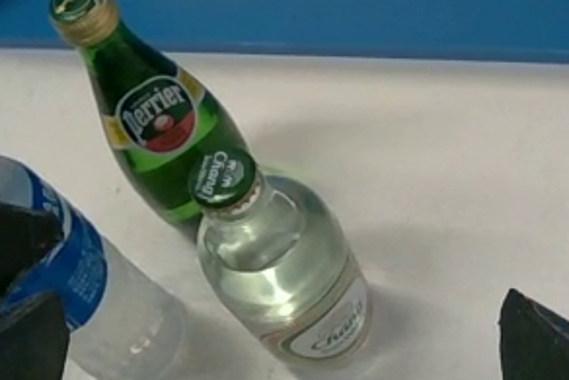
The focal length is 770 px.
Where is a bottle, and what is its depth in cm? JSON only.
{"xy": [162, 117], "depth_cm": 37.3}
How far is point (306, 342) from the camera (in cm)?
36.0
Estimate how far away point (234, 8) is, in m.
0.549
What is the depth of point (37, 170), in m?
0.538
